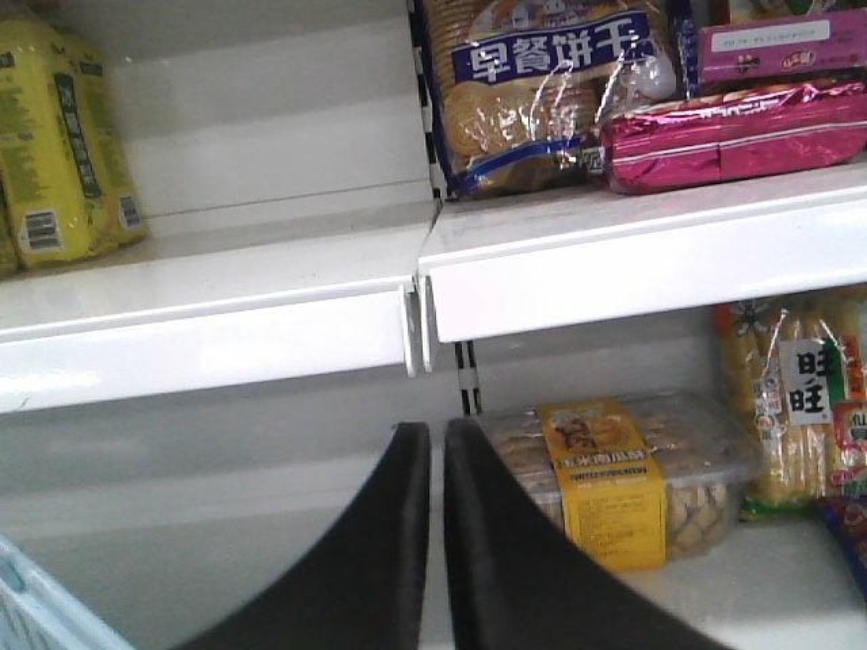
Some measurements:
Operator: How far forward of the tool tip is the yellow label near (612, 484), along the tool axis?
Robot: 297 mm
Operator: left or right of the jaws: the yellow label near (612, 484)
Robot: right
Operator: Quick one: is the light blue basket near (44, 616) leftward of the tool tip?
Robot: yes
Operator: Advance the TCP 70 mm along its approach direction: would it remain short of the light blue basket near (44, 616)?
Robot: yes
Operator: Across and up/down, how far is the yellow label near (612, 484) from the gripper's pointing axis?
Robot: 131 mm to the right, then 221 mm down
